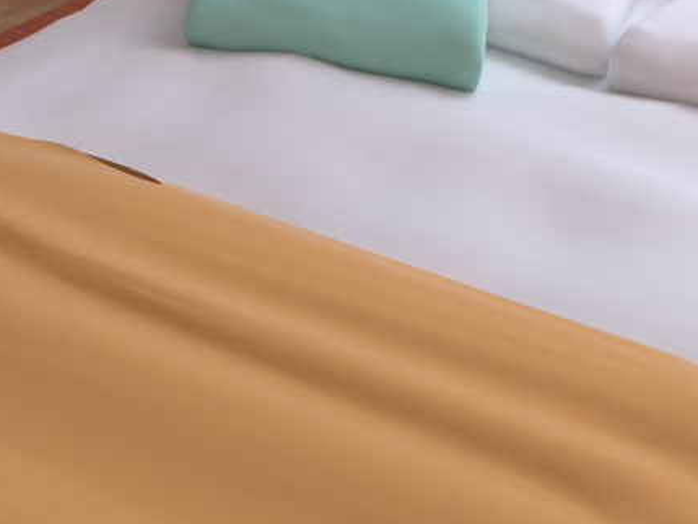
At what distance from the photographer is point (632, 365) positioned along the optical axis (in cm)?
141

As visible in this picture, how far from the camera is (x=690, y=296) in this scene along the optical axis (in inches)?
62.1

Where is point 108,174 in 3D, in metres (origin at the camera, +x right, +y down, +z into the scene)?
(-0.26, -0.10, 1.65)

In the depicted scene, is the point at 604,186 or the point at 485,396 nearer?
the point at 485,396

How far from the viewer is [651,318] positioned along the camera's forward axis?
1.53 m

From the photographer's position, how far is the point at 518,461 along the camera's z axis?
4.23 feet

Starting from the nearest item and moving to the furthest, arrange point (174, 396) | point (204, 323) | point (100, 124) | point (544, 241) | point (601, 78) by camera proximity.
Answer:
point (174, 396), point (204, 323), point (544, 241), point (100, 124), point (601, 78)

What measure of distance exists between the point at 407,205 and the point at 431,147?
140mm

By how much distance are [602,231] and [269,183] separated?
0.40 metres

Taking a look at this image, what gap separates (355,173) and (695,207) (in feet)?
1.38

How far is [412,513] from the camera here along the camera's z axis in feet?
3.99

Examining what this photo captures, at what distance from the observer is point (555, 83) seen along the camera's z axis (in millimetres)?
2068

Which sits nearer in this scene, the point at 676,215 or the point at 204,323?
the point at 204,323

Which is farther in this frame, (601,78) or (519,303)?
(601,78)

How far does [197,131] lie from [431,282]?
44 cm

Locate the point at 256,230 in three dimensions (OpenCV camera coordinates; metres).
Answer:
(-0.10, -0.03, 1.57)

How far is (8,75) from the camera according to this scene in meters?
1.87

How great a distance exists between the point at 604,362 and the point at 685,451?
136mm

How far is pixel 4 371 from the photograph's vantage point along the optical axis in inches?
53.2

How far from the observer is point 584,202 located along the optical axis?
174 centimetres

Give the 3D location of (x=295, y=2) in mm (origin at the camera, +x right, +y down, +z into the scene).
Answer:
(-71, -350, 1972)

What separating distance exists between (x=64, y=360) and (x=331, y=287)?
277mm

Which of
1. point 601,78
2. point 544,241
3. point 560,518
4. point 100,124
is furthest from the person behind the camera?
point 601,78
